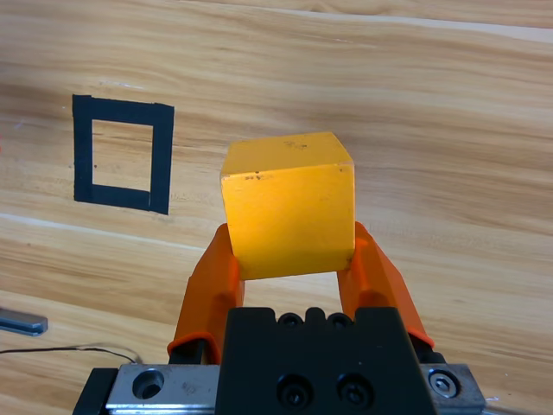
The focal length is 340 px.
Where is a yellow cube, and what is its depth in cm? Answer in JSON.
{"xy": [289, 188], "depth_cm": 11.3}
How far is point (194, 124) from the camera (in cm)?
30.7
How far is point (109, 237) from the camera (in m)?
0.34
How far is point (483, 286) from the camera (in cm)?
30.2
